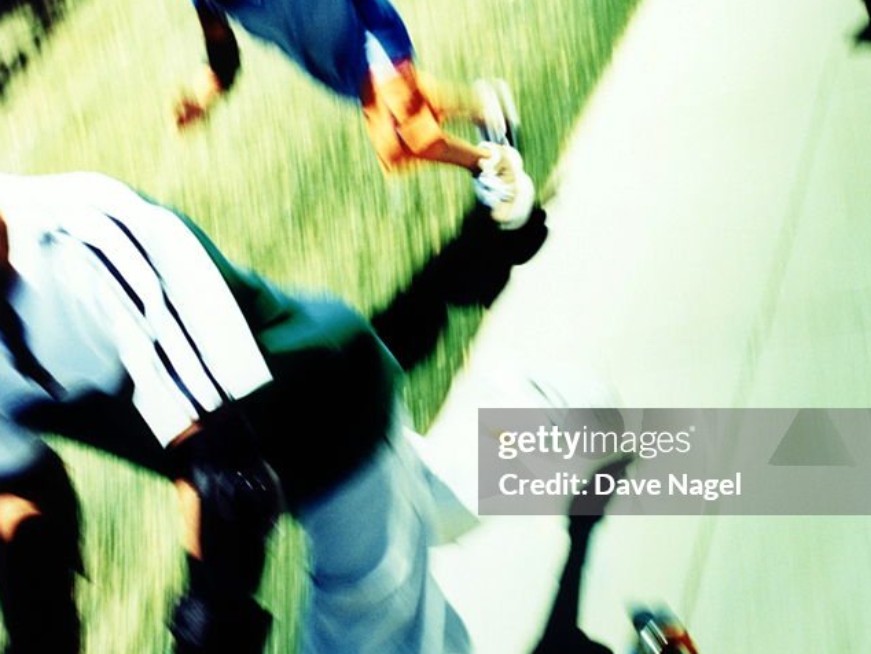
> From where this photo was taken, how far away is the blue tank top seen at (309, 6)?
259.7 cm
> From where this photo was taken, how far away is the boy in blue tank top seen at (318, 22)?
260.9 cm
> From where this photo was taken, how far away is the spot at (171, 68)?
254.1 cm
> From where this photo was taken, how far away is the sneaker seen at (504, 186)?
285.0 cm
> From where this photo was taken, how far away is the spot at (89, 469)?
246.8 cm
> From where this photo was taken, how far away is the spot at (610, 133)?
294.3 cm
